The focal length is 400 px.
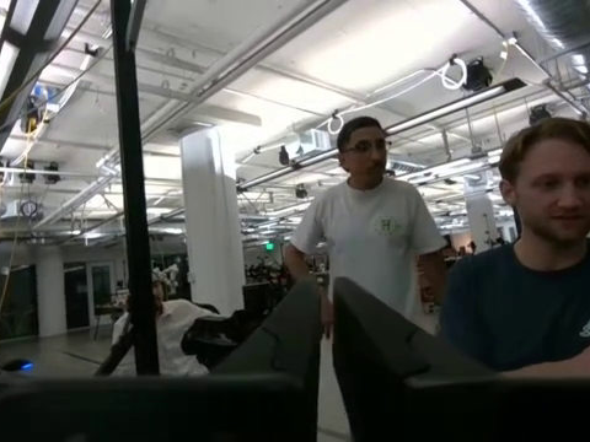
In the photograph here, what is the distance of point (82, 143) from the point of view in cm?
388.7

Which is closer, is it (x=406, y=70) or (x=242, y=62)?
(x=242, y=62)

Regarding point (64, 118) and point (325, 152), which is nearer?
point (64, 118)

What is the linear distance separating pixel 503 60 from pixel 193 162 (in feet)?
9.447

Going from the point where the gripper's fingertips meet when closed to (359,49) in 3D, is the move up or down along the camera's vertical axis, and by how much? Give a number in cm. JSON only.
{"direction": "up", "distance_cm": 138.2}

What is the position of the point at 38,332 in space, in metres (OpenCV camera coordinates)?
(-2.788, 1.210, 4.247)

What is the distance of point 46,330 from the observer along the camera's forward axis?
4238 millimetres

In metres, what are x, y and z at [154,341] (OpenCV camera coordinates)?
(-0.274, 0.236, 0.766)

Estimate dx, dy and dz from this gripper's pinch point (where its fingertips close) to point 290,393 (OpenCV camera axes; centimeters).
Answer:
(-0.9, -0.5, -7.5)

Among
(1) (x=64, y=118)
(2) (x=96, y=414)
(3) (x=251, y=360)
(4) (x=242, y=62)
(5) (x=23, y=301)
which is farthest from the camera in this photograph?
(5) (x=23, y=301)

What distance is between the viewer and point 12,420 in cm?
3.5

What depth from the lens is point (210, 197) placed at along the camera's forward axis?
3532 mm

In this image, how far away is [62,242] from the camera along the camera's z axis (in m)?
4.508

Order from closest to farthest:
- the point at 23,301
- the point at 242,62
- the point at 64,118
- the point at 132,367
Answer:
the point at 132,367 → the point at 242,62 → the point at 64,118 → the point at 23,301

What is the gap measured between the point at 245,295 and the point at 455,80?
10.919 ft

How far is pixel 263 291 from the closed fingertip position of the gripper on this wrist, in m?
0.849

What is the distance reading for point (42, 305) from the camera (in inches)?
168.78

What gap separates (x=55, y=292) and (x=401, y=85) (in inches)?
167.03

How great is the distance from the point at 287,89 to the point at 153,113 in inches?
47.73

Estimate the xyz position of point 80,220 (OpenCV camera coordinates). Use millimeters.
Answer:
(-2514, -7, 4611)

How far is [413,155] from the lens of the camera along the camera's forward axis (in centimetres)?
497.0

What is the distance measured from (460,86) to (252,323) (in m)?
3.374

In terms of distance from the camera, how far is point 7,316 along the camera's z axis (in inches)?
163.40

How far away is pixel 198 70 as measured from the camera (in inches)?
120.28

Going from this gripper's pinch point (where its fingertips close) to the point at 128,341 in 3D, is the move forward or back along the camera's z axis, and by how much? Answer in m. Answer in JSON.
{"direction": "forward", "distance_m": 0.643}

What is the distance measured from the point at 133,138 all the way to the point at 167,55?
246.7 centimetres

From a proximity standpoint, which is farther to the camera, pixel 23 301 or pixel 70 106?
pixel 23 301
